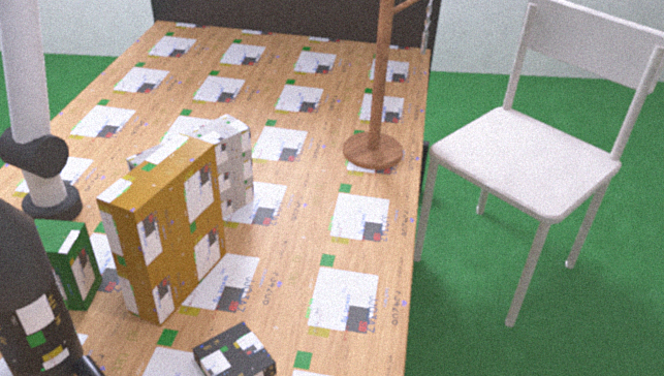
Question: Tell me how far into the scene the box @ <234, 362> sits, measured from the camera. (Unit: inches) Answer in JSON.
Answer: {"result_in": 29.7}

Question: What depth would a depth sensor at the camera report for the spot at pixel <526, 284>? (Unit: inches) Answer in JSON.
Answer: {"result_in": 65.7}

Question: Compute the depth of the bottle @ <11, 284> in camera coordinates. (Unit: inches) Answer in JSON.
Answer: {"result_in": 24.7}

Question: How far is the box @ <234, 362> located from the spot at pixel <560, 45>? (Unit: inches) Answer in JSON.
Answer: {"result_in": 55.5}

